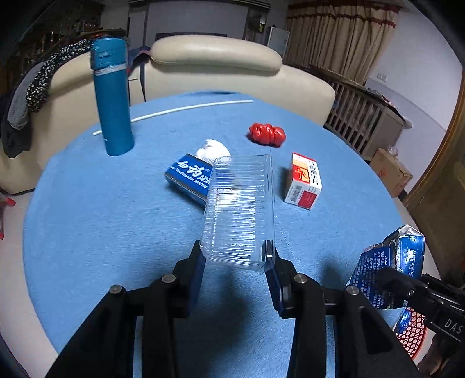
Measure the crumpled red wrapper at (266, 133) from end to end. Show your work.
True span ~ 8.1 cm
Endpoints: (248, 131), (286, 137)
Span in pixels = sqrt((286 - 248)**2 + (137 - 131)**2) = 38 px
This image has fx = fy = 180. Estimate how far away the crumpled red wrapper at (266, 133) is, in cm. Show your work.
Depth = focal length * true span / span in pixels = 180 * 8.1 / 38 = 38.4 cm
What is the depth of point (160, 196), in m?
0.24
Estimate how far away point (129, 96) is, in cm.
53.1
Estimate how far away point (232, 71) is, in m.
0.56
